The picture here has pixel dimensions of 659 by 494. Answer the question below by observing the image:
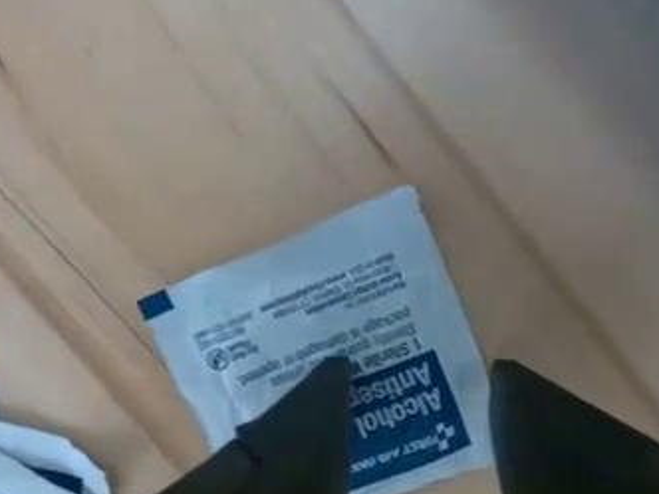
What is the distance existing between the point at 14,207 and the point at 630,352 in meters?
0.088

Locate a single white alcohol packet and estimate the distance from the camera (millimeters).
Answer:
(318, 344), 93 millimeters

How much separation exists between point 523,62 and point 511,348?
3.9cm

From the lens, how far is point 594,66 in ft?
0.278

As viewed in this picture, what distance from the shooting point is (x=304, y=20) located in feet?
0.283

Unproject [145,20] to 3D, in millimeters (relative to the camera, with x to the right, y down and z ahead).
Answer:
(-24, -30, 88)

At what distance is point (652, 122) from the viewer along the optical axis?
8.5 centimetres

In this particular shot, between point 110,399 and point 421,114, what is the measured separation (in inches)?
2.40

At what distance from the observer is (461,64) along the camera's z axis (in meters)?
0.086

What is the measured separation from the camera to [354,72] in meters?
0.087

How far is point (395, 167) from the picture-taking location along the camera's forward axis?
3.50 inches

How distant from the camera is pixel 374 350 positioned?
9.3 cm

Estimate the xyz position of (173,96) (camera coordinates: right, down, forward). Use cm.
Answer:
(-2.1, -2.0, 8.9)

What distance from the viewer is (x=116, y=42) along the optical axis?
0.088 metres

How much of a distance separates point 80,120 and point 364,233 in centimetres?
4.2
